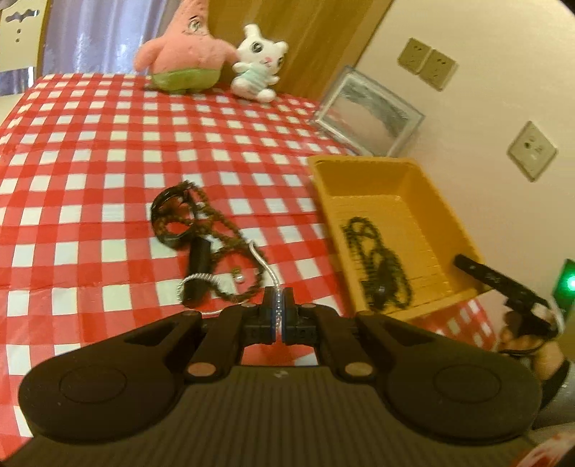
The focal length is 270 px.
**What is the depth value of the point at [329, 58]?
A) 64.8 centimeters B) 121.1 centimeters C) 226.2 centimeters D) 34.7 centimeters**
A

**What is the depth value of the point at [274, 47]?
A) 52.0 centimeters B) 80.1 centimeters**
A

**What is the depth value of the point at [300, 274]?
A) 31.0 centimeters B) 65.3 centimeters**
A

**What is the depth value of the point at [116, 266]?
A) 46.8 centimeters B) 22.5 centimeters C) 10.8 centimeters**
B

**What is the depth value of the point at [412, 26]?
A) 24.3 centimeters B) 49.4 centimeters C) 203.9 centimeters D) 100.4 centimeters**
B

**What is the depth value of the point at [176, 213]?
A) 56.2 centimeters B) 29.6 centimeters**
B

